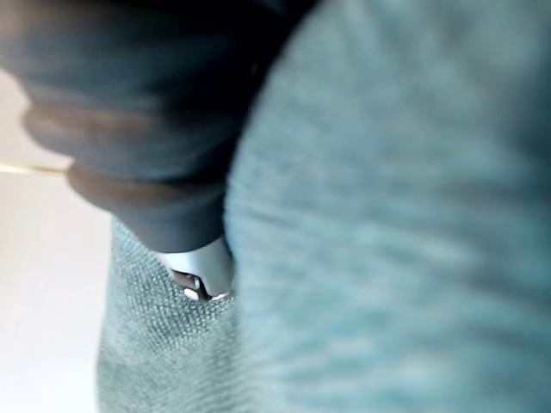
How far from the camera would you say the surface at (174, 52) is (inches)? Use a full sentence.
Looking through the camera, the surface at (174, 52) is about 1.7 inches away.

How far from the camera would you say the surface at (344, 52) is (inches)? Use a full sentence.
Looking through the camera, the surface at (344, 52) is about 2.1 inches away.

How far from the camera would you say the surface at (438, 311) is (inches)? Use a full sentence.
Looking through the camera, the surface at (438, 311) is about 1.6 inches away.

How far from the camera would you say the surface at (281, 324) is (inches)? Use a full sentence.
Looking through the camera, the surface at (281, 324) is about 2.8 inches away.

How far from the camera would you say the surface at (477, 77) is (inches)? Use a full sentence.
Looking through the camera, the surface at (477, 77) is about 1.7 inches away.

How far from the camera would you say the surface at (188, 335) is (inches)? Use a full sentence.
Looking through the camera, the surface at (188, 335) is about 3.4 inches away.

